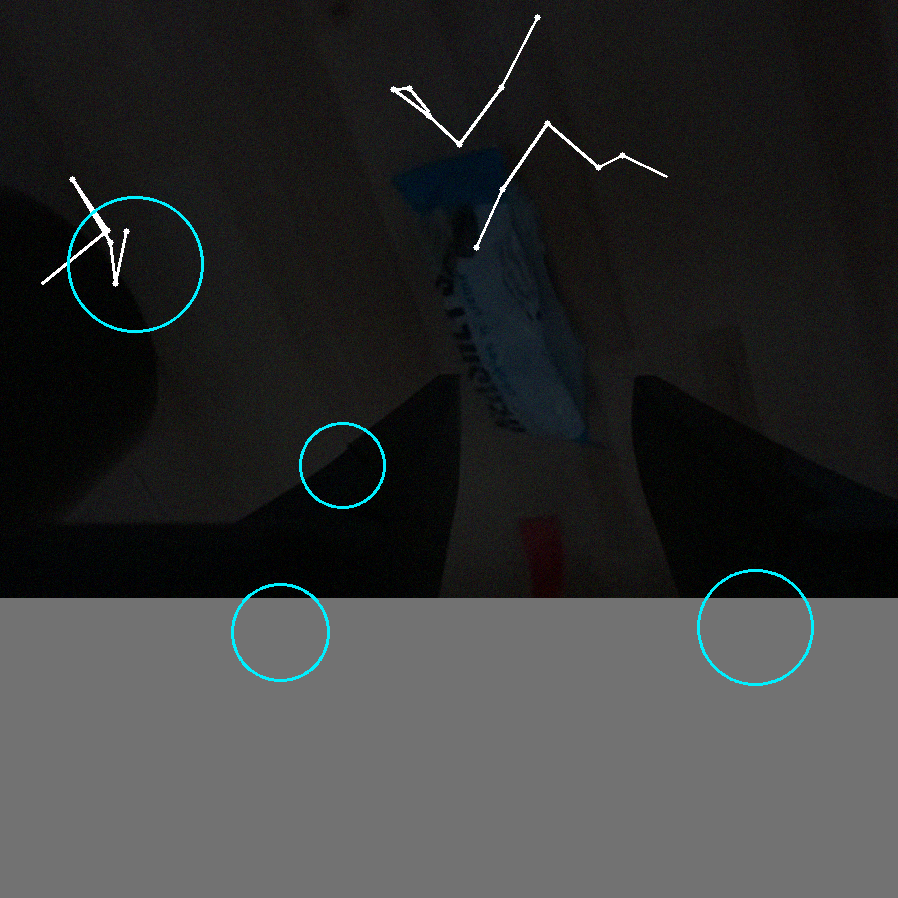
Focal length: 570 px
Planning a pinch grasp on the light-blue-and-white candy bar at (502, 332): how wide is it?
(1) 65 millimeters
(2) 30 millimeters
2
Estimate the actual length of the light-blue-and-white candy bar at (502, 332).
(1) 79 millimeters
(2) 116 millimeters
1
